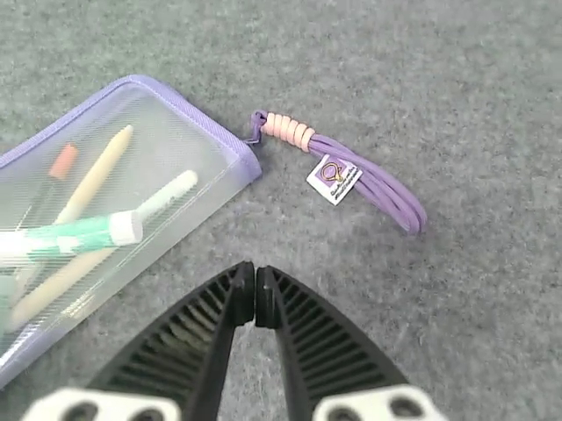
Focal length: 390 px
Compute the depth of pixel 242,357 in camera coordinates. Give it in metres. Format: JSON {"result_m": 0.233}
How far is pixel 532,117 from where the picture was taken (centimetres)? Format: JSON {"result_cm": 30.9}
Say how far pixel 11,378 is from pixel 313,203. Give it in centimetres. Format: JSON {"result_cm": 20.9}
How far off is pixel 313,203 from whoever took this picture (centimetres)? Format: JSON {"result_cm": 27.6}
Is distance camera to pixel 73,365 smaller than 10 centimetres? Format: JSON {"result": false}
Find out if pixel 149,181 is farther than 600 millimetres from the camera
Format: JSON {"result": false}
